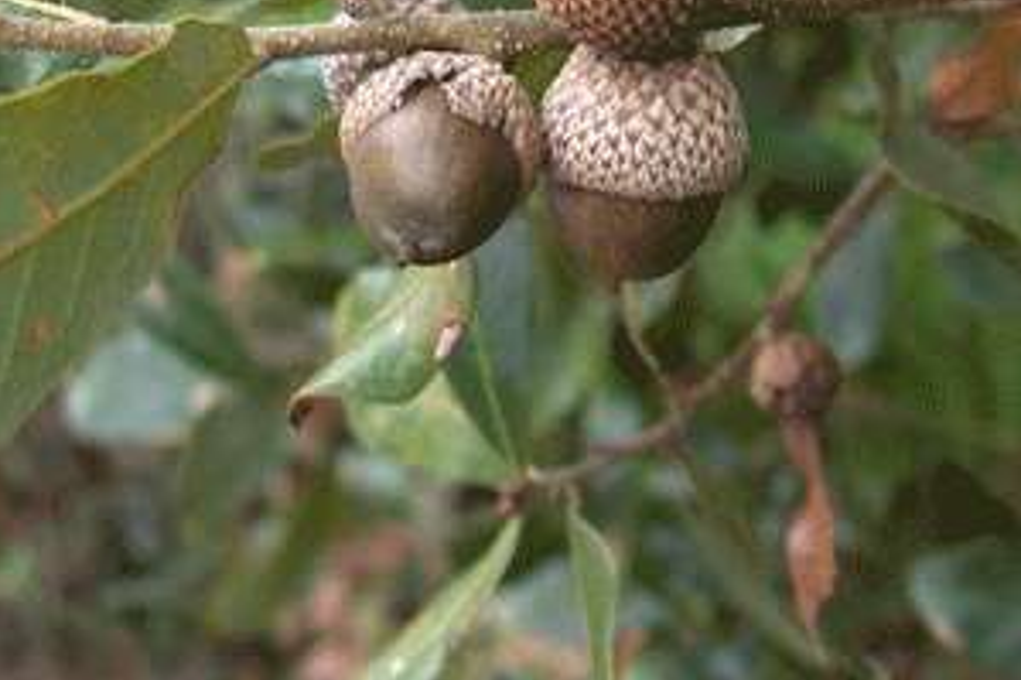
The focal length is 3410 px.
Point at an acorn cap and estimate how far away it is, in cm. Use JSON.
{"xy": [643, 128], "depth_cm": 20.8}
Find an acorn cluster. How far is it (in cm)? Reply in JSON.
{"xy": [599, 107], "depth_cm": 20.9}
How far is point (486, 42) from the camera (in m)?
0.214
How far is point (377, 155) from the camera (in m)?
0.206
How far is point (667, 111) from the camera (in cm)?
20.8
